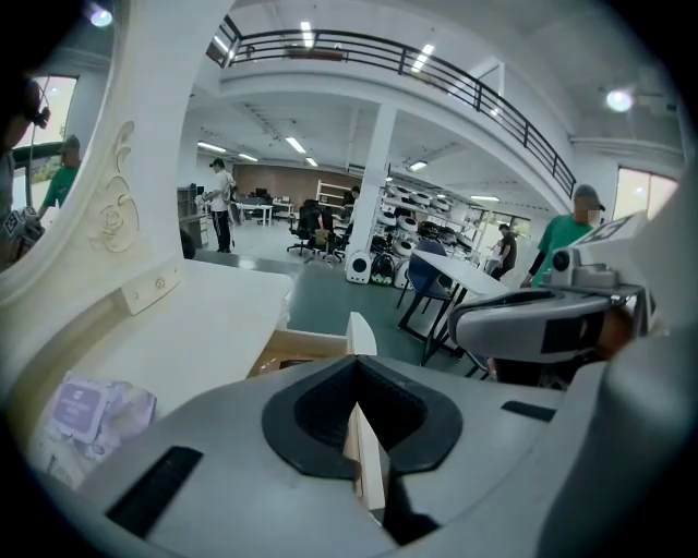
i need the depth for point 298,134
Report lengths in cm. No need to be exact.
283 cm or so.
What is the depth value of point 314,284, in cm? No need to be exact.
About 204 cm.
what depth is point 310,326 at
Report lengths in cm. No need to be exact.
139 cm.
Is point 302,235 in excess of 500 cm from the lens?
no
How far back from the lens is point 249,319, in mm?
292 mm.
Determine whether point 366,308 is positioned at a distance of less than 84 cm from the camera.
no
